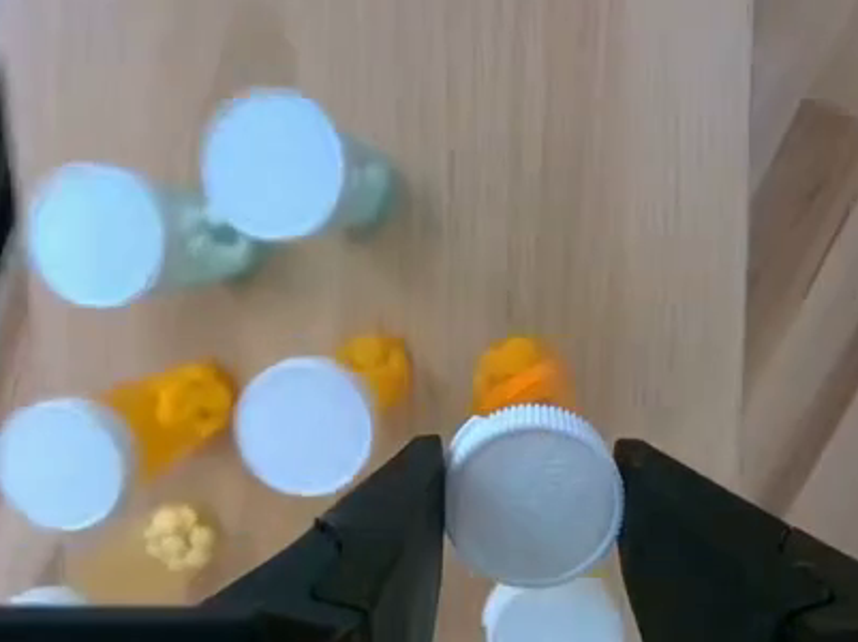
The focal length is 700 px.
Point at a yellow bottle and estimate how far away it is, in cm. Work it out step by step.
Position in the image: (176, 403)
Opposite edges: (159, 374), (196, 447)
Span in pixels = sqrt((196 - 159)^2 + (447 - 374)^2) = 82 px
Real span: about 2.1 cm
Depth = focal length * real span / span in pixels = 700 * 2.1 / 82 = 17.9 cm
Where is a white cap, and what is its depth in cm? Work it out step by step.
Position in the image: (531, 484)
Opposite edges: (533, 405), (533, 585)
Span in pixels = 585 - 405 = 180 px
Real span: about 2.5 cm
Depth = focal length * real span / span in pixels = 700 * 2.5 / 180 = 9.7 cm
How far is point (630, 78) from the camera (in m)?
0.173
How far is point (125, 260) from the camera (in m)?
0.122
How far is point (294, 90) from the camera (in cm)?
17.8
